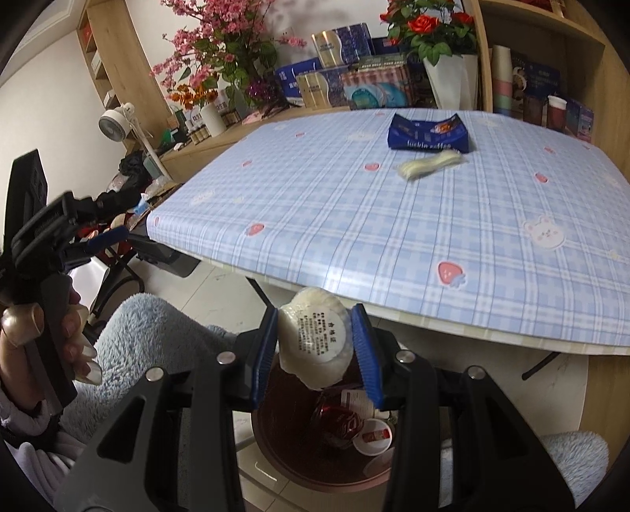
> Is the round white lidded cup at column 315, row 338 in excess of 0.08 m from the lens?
Yes
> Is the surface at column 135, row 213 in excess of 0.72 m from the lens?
Yes
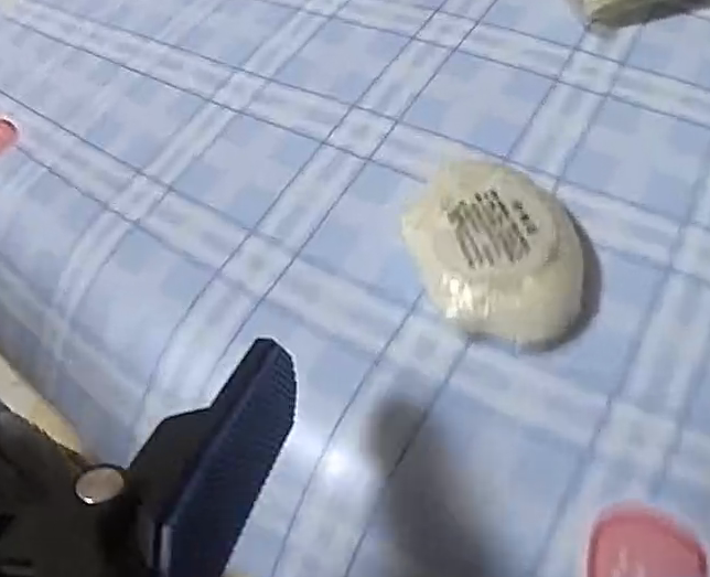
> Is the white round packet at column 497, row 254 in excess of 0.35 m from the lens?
No
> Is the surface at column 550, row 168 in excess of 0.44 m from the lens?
No
